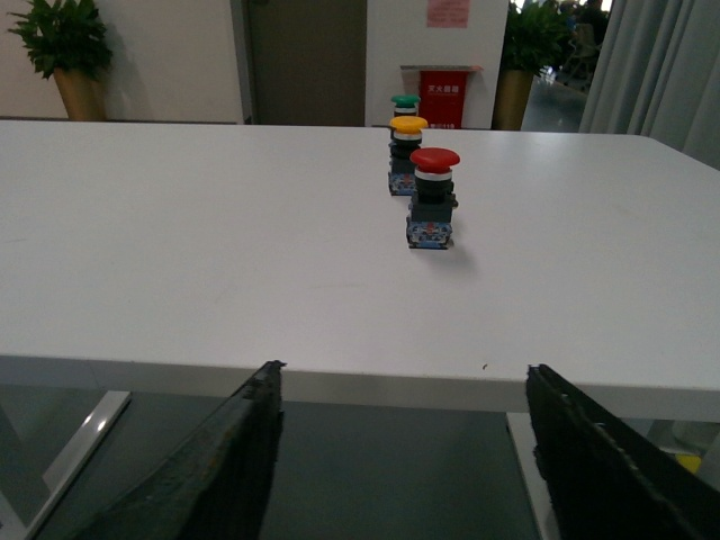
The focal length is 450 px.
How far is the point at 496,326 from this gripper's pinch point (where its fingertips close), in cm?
20.6

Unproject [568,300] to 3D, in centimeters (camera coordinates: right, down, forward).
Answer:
(14.9, 1.8, 31.8)

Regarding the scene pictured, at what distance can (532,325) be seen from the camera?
0.959ft

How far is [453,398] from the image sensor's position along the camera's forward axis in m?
0.25

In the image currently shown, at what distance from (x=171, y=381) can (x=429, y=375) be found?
150mm

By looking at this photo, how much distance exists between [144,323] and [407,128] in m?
0.30

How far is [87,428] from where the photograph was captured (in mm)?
1097

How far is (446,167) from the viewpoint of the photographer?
33.8 cm

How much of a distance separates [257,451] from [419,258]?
0.29 m

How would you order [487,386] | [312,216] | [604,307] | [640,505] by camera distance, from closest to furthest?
[640,505] < [487,386] < [604,307] < [312,216]

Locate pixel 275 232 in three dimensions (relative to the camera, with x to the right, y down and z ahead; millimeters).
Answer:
(-77, -39, 406)

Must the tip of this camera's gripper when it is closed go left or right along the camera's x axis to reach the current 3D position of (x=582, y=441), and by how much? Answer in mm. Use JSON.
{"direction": "right", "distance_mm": 31}

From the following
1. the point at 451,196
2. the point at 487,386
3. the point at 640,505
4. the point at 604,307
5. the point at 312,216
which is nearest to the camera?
the point at 640,505

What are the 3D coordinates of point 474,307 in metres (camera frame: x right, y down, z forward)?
(0.078, 0.022, 0.309)

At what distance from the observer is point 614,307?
0.31 meters

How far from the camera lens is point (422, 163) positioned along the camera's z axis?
338mm

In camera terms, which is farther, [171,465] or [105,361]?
[105,361]

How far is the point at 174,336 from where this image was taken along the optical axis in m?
0.28

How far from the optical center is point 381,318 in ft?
0.97

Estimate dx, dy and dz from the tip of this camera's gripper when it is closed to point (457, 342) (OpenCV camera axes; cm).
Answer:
(5.2, 1.9, 17.5)

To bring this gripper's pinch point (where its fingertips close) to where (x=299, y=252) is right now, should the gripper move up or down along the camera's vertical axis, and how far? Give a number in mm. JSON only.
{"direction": "up", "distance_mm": 42}

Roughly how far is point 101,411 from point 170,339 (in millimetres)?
1073

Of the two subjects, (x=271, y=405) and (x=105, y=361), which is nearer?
(x=271, y=405)

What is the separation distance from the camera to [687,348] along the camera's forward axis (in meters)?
0.27

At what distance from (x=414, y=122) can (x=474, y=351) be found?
0.908 ft

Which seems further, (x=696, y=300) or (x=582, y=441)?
(x=696, y=300)

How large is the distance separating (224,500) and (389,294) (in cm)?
25.4
